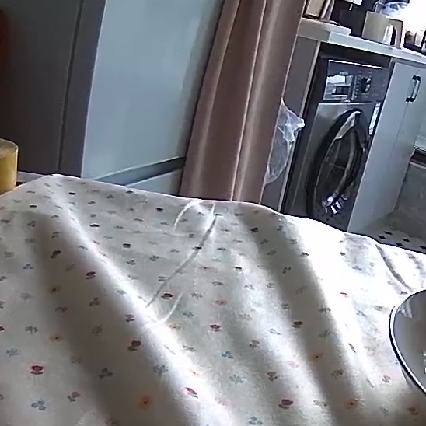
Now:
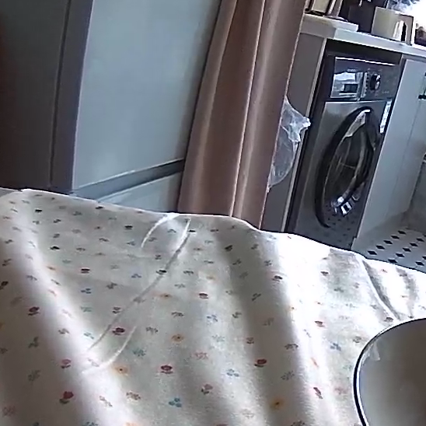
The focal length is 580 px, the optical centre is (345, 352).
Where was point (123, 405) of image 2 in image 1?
[183, 354]
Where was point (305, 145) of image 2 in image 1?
[299, 146]
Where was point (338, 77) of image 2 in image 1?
[331, 79]
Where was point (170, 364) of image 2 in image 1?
[218, 324]
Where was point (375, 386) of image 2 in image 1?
[407, 339]
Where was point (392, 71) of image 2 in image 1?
[382, 74]
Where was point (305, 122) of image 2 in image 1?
[299, 123]
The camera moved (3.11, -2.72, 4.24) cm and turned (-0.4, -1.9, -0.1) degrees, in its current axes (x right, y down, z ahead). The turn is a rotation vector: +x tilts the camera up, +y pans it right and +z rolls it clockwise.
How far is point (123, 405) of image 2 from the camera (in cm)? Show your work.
Match in image 1: (183, 354)
Lens distortion: too large to triangulate
Depth ≈ 27.5 cm
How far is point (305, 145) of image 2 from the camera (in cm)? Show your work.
Match in image 1: (299, 146)
Lens distortion: too large to triangulate
Depth ≈ 159.8 cm
